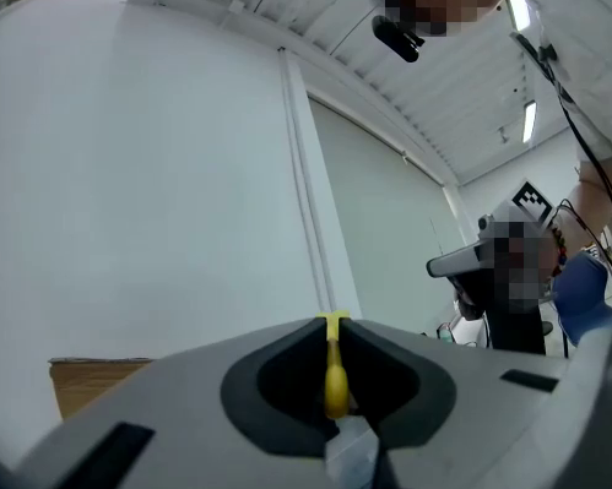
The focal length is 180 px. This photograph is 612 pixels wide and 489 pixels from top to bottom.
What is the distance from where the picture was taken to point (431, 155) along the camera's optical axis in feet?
7.654

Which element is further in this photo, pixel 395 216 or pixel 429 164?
pixel 429 164

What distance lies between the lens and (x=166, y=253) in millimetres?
334

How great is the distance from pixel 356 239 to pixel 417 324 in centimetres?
76.7

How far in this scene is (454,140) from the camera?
7.523 feet

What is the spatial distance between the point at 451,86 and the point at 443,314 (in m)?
2.635

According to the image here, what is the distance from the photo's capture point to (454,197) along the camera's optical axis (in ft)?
9.718

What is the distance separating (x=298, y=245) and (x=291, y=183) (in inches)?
8.62

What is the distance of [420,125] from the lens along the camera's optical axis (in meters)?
2.052

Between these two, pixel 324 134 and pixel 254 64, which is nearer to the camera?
pixel 254 64

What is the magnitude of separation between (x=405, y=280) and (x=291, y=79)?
1.479m

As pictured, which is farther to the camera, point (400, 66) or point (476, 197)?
point (476, 197)

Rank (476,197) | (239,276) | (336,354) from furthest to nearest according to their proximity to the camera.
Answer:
1. (476,197)
2. (239,276)
3. (336,354)

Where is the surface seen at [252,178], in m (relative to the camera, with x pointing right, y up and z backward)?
(-0.159, 0.189, -0.510)

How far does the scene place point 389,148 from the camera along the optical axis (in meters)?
1.973

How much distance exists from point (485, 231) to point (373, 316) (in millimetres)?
823

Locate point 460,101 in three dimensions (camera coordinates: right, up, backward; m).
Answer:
(2.024, 1.912, -1.535)

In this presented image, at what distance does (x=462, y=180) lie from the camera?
3311 mm

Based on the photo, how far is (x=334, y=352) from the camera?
0.338 ft

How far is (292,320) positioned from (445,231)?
8.772ft

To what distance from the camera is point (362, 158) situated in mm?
1443

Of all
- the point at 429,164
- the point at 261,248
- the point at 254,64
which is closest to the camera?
the point at 261,248

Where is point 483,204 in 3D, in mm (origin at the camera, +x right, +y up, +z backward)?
(3872, 831, -2922)
